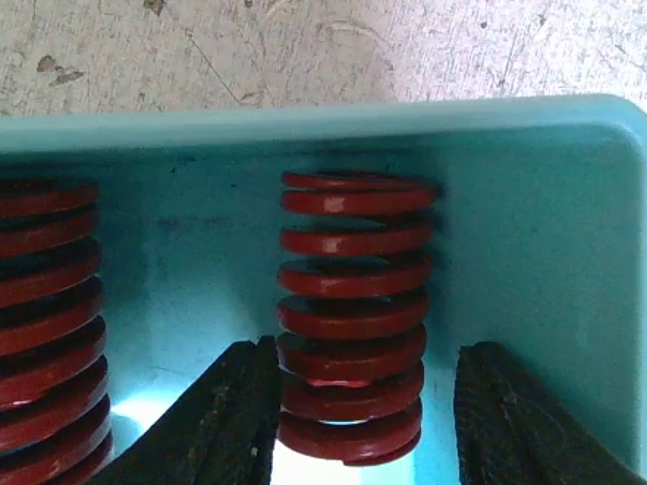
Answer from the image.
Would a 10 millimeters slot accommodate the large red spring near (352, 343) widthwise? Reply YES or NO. NO.
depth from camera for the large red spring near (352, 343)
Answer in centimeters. 10 centimeters.
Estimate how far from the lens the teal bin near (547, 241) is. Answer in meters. 0.08 meters.
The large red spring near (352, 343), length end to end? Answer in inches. 2 inches.
